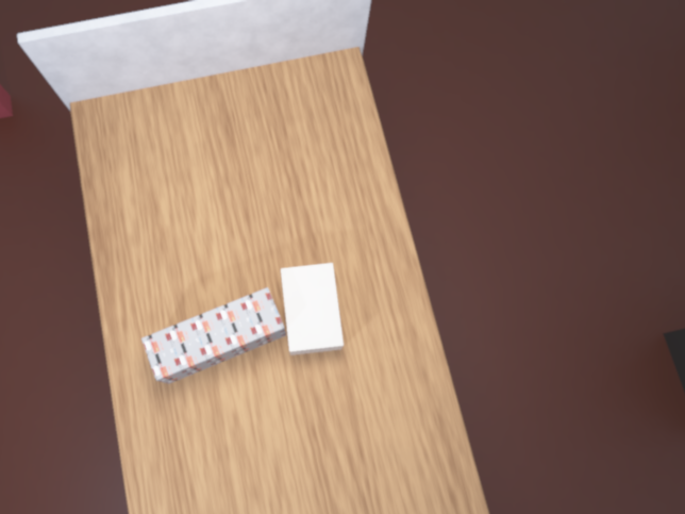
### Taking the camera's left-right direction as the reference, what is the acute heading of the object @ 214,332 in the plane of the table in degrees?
24

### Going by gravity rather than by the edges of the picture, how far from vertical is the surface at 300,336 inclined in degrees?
90

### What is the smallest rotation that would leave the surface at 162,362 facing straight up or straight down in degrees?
0

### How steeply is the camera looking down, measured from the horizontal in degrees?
74

